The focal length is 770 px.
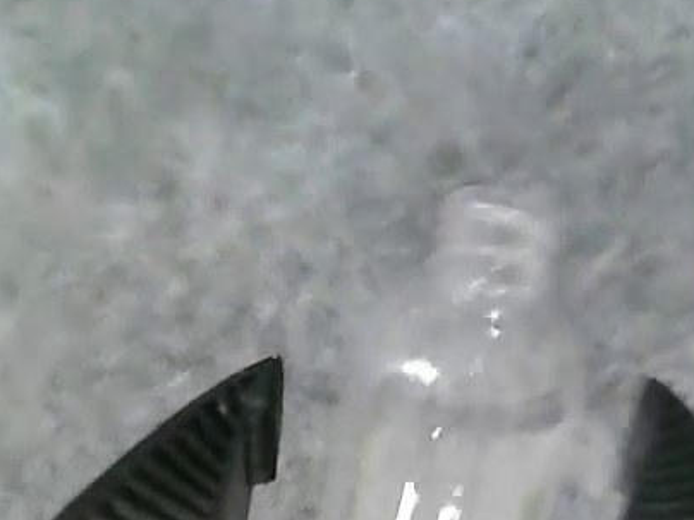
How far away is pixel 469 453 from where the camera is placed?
16.8cm

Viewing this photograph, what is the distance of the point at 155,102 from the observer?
0.141 meters

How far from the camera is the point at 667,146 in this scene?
143 mm

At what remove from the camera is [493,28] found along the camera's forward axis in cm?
13.6

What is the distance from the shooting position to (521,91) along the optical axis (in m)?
0.140

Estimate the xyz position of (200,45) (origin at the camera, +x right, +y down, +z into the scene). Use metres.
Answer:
(-0.026, -0.038, 0.137)

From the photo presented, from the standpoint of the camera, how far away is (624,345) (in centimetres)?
15.8

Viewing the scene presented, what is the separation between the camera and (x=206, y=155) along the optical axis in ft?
0.474

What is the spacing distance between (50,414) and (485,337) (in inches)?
3.65

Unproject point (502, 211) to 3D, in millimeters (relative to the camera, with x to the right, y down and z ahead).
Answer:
(30, -9, 147)

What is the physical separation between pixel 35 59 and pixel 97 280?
43 mm

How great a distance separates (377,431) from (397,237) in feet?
0.146

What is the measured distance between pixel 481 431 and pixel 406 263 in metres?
0.043

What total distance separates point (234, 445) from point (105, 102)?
0.223ft

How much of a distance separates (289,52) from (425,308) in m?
0.056

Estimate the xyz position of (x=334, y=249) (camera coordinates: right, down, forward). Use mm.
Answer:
(-3, -2, 151)

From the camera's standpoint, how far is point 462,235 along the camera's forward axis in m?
0.149

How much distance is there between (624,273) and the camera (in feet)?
0.498
